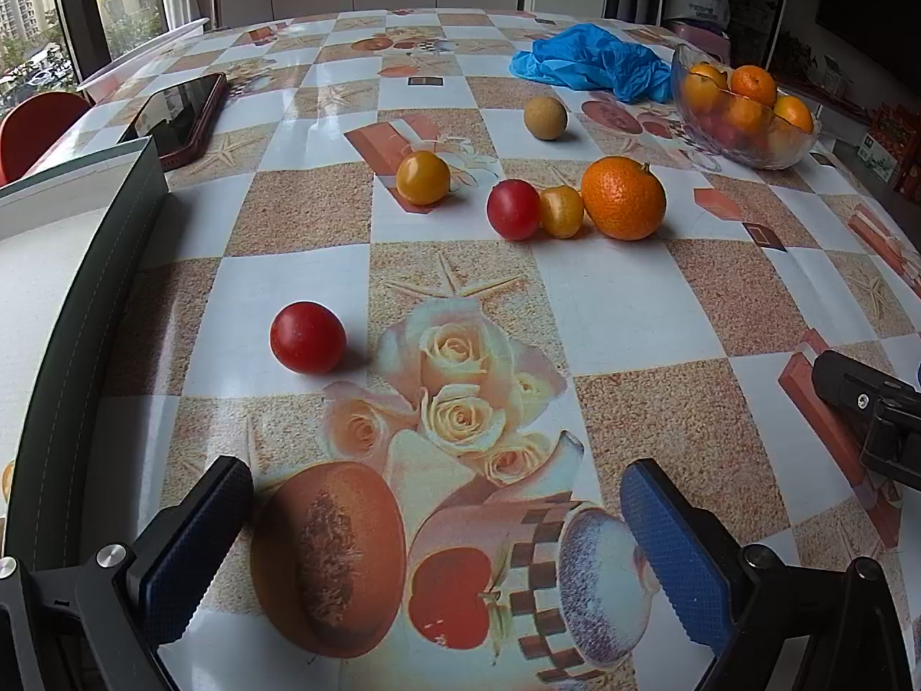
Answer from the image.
Input: To grasp the red fruit seen at x=309, y=340, what opening width is needed? Report lengths in millimeters. Leave out the unit.
Output: 22
Input: What's the depth to the red fruit seen at x=309, y=340? Report lengths in millimeters. Leave out the unit.
Output: 123
Input: the depth at the orange-yellow fruit seen at x=625, y=200? Report lengths in millimeters. Leave out the unit.
Output: 156
